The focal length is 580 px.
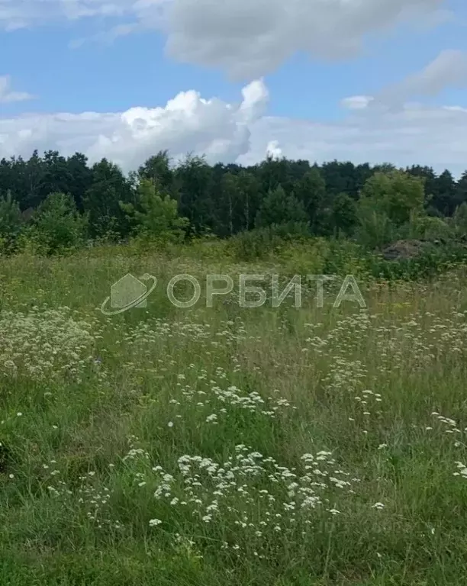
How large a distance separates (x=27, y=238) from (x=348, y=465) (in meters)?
11.8

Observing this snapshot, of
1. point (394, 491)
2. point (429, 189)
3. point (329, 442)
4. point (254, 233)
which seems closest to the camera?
point (394, 491)

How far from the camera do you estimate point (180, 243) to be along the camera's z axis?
50.4 ft

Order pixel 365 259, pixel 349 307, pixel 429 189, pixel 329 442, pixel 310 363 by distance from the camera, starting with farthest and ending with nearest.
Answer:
pixel 429 189 > pixel 365 259 > pixel 349 307 > pixel 310 363 > pixel 329 442

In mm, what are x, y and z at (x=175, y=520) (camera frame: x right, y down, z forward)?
(-280, 1105, 2803)

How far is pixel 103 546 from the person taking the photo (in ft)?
8.96

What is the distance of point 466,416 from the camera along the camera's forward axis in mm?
3850

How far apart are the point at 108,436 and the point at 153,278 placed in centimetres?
529

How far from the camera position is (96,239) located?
47.3 ft

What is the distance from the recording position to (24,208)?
176 ft

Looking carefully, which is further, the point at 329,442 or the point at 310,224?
the point at 310,224

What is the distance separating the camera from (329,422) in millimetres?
3787

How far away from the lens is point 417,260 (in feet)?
31.6

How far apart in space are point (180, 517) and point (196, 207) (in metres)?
43.1

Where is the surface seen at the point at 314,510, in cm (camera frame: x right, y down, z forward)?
(38, 102, 273)

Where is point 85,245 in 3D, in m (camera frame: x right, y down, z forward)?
(-3.79, -1.23, 14.84)

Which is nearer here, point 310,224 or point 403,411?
point 403,411

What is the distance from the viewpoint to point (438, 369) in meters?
4.57

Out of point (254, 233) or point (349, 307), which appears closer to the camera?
point (349, 307)

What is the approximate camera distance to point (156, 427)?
3789 mm

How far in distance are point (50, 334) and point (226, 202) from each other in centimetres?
4241

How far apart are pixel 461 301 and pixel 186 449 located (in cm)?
453

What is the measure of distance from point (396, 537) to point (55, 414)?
2.48 m
